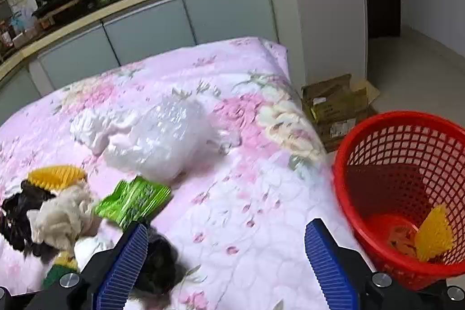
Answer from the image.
The cardboard box @ <337, 103> lies, in relation to the pale plastic bag @ <174, 131>, on the right side of it in the image.
The cardboard box @ <337, 103> sits, compared with the green wrapper, to the right in the photo.
Pushing the cardboard box @ <337, 103> to the green wrapper moves it, in depth from the camera, closer
the cardboard box @ <337, 103> is the destination; in depth from the camera, the pale plastic bag @ <174, 131> goes farther
